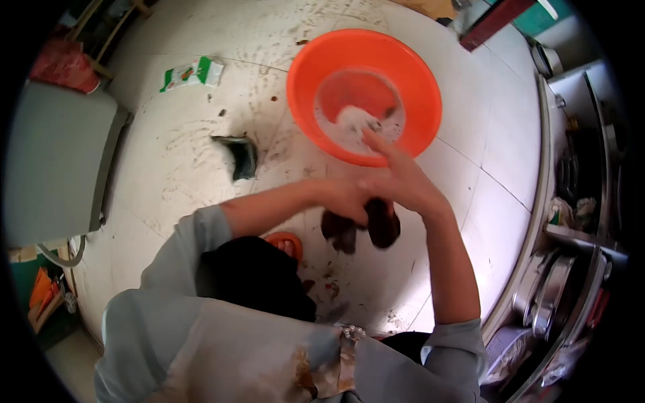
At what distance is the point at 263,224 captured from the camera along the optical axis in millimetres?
259

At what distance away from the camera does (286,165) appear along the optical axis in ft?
1.642

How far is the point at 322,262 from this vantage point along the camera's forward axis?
51.4cm

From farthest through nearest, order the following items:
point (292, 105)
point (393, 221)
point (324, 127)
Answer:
point (324, 127)
point (292, 105)
point (393, 221)

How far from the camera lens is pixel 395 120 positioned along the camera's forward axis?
0.481m

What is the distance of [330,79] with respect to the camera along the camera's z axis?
0.495 m

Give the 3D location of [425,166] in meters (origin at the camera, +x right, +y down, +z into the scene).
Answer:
(0.303, -0.093, 0.528)

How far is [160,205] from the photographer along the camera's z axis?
1.672ft

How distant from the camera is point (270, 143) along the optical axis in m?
0.497

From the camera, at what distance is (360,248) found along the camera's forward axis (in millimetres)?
512

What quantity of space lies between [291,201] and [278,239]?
253 millimetres

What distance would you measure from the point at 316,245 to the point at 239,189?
247mm

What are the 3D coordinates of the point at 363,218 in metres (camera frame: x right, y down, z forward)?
(0.066, 0.028, 0.304)

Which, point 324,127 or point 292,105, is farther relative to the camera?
point 324,127

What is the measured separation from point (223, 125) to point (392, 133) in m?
0.448

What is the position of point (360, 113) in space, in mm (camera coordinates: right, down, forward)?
(102, -212, 470)

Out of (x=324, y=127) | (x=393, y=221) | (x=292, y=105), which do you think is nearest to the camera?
(x=393, y=221)

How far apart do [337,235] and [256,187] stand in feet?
0.836

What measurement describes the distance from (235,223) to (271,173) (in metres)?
0.283

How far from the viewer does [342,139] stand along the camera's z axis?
48.8cm

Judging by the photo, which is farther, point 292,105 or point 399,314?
point 399,314

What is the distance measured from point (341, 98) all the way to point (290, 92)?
0.187 metres
